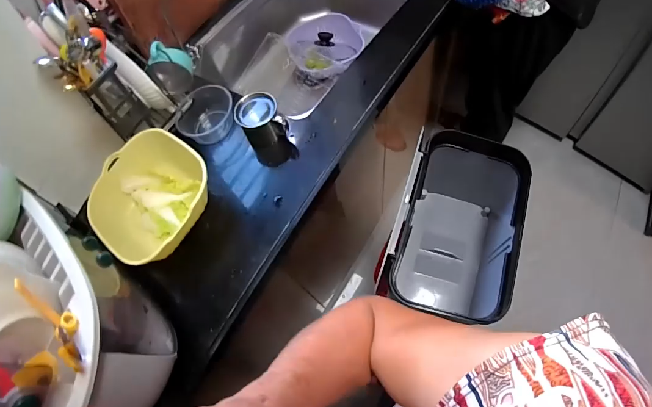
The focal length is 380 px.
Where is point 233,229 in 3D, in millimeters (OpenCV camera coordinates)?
(-154, 43, 613)

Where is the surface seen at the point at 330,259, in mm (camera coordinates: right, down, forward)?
(14, 186, 1235)

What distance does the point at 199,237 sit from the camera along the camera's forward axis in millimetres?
628

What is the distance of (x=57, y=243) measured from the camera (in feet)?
1.204

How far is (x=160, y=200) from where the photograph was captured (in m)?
0.623

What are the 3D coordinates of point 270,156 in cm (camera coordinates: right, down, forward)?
(-10.6, -8.7, 70.2)

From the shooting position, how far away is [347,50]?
969 millimetres

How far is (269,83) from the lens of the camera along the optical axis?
0.986m

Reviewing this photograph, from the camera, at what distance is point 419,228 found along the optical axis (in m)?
0.844

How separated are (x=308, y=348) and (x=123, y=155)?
53.7 centimetres

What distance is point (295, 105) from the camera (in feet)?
3.066

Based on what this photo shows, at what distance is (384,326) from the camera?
29.9 centimetres

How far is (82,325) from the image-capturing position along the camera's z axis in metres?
0.320

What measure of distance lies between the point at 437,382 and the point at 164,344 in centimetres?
44.6
